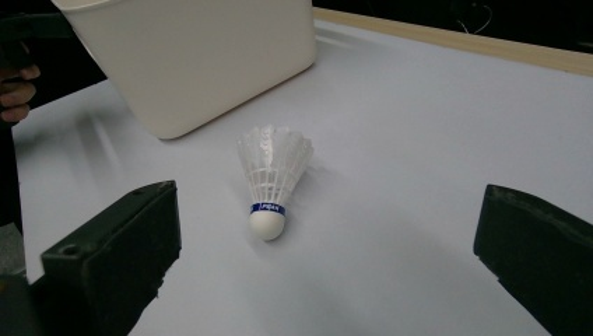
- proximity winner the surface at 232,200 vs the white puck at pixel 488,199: Not visible
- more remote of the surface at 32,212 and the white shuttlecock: The surface at 32,212
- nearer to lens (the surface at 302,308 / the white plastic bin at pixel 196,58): The surface at 302,308
